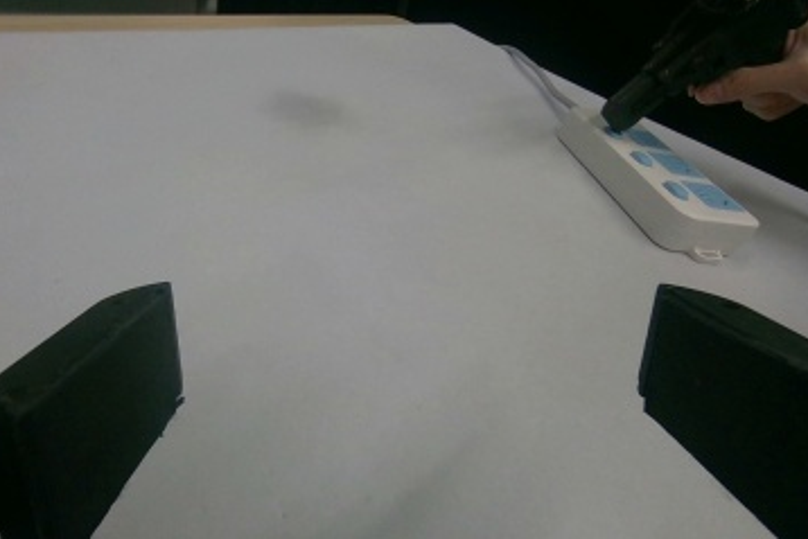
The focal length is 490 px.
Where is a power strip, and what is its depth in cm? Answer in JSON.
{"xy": [687, 215], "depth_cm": 31.4}
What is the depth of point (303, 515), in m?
0.151
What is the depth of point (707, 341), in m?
0.078
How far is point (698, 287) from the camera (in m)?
0.303
